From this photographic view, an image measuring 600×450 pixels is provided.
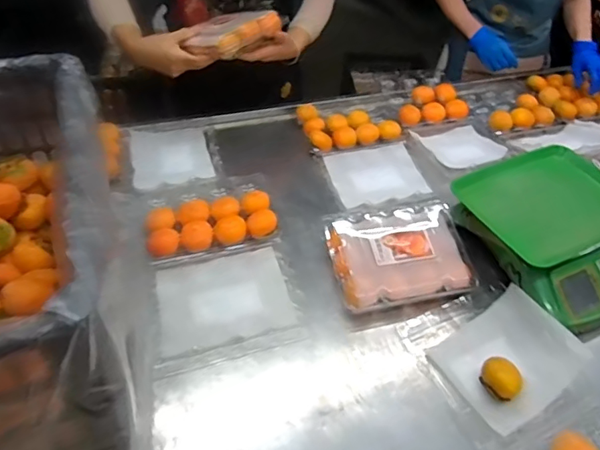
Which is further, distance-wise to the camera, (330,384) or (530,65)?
(530,65)

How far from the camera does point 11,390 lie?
47.5cm

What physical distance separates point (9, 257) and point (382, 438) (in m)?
0.54

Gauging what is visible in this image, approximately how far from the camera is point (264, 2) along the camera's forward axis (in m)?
1.13

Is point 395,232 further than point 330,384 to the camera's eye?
Yes

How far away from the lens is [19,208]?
2.671ft

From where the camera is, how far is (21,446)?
0.54 m

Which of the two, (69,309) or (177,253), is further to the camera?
(177,253)

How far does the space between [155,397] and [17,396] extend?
0.27m

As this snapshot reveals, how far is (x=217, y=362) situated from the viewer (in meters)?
0.77

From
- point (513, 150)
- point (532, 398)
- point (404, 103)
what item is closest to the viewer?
point (532, 398)

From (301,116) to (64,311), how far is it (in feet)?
2.67

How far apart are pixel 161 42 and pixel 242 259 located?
45.0 centimetres

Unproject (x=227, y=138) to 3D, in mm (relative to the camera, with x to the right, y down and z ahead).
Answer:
(-154, -194, 1131)

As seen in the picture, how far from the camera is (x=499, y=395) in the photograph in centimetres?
68.7

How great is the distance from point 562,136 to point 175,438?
95.0 cm

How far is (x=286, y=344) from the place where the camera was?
78.3 cm

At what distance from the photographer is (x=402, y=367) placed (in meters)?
0.75

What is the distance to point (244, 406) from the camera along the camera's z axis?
0.72 metres

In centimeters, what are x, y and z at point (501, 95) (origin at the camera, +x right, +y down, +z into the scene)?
(53.4, -34.1, 126.6)

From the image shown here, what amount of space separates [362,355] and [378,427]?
0.343ft

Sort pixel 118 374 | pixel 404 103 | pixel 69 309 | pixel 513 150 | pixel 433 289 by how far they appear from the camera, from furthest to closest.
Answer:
pixel 404 103 > pixel 513 150 > pixel 433 289 > pixel 118 374 > pixel 69 309

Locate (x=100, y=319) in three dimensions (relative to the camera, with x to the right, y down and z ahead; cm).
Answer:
(-16.4, 7.5, 47.4)
